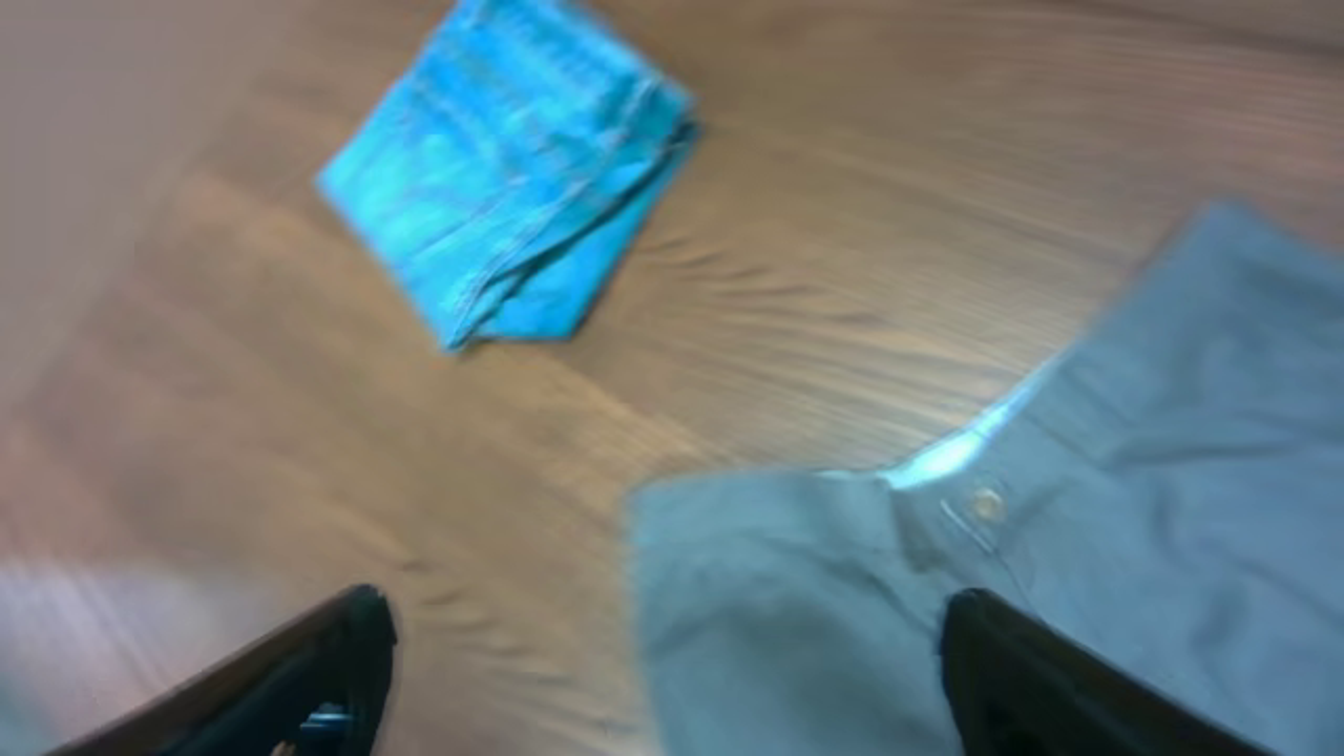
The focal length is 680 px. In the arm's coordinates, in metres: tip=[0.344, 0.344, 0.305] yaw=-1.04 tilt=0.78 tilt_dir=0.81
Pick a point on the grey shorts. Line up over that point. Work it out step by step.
Grey shorts: at (1130, 502)
Where the gripper would land: (815, 607)
Error right in the picture ≈ 0.164 m
Error up in the picture ≈ 0.053 m
Picture right, in the arm's axes = (cos(yaw), sin(yaw)) = (cos(-1.04), sin(-1.04)) = (0.506, -0.862)
Picture up, in the arm's axes = (-sin(yaw), cos(yaw)) = (0.862, 0.506)
Move = error right × picture right + error up × picture up = 0.164 × (0.506, -0.862) + 0.053 × (0.862, 0.506) = (0.129, -0.115) m
Target = tip + move = (0.344, 0.344) + (0.129, -0.115) = (0.473, 0.229) m
Length of the move = √(0.129² + (-0.115)²) = 0.173 m
Lined up before the move (within 0.02 m)? 0.173 ≥ 0.02, so no
